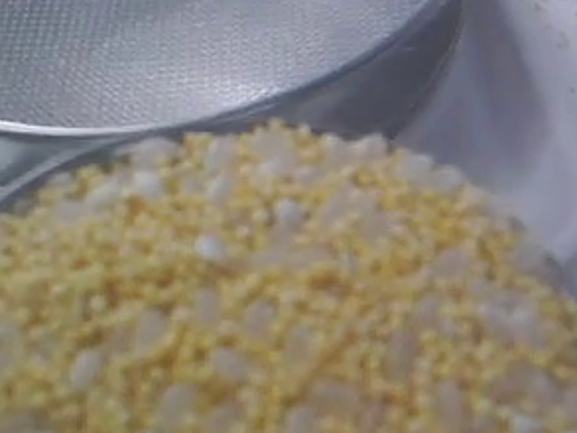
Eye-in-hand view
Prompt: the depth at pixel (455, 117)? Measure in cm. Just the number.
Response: 31.3

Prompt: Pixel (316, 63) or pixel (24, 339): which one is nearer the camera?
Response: pixel (24, 339)

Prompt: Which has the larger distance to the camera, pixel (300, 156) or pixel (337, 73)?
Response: pixel (337, 73)

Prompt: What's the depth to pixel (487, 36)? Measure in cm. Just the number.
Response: 33.2

